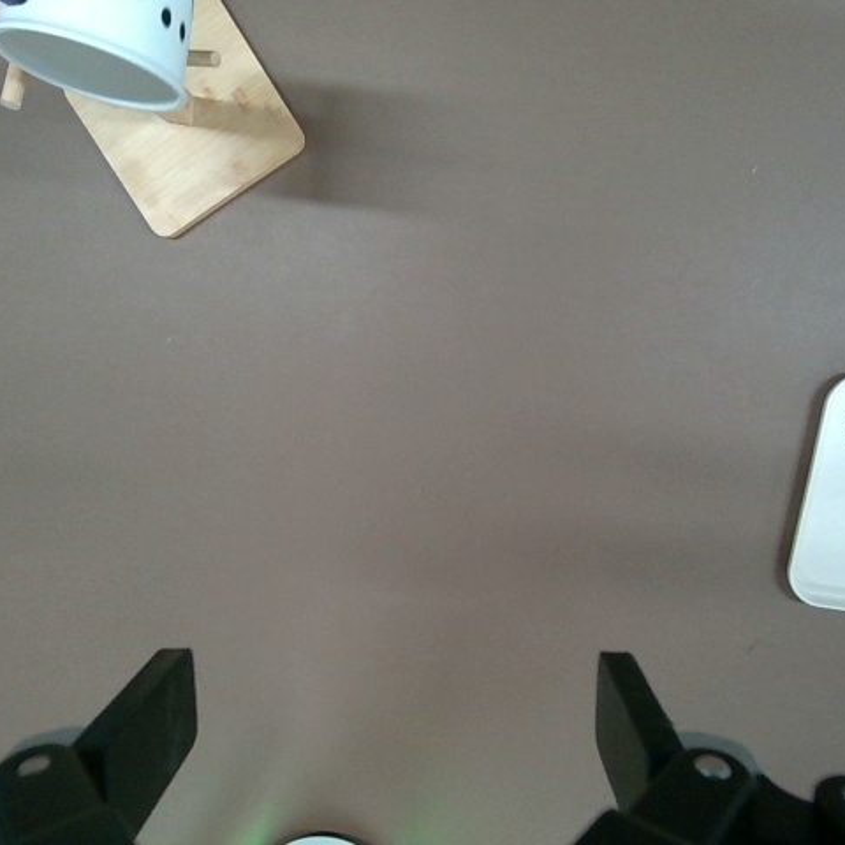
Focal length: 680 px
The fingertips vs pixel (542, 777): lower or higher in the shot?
higher
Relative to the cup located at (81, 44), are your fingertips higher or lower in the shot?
lower
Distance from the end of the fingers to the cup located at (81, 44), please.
0.371 m
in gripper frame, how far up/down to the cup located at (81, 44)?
0.247 m up
